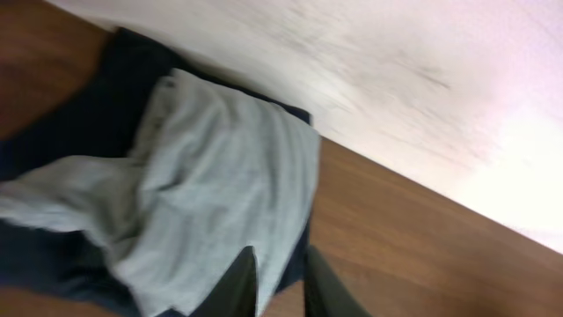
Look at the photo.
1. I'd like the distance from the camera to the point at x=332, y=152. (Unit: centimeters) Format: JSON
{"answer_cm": 40.7}
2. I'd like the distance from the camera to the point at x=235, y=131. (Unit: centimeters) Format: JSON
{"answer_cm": 26.2}
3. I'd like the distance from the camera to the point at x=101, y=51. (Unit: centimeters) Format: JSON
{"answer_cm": 30.8}
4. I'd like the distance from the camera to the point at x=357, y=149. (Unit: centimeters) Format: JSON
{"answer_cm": 41.6}
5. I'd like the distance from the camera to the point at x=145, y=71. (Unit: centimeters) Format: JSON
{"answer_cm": 28.2}
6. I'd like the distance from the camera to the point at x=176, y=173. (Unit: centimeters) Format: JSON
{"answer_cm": 23.3}
